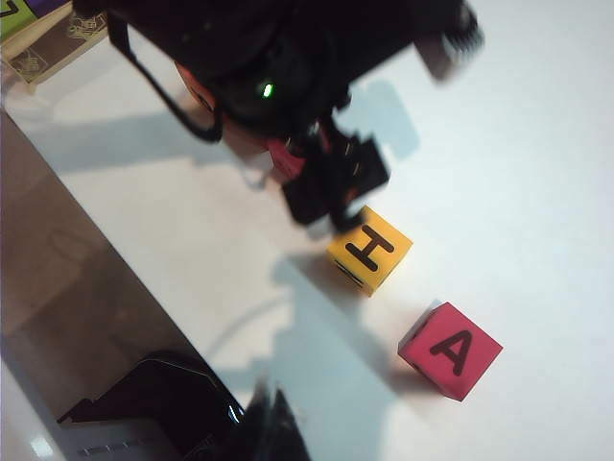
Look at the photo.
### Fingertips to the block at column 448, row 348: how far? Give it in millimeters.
256 mm.

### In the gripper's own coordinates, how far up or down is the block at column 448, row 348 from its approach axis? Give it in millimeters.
Down 161 mm.

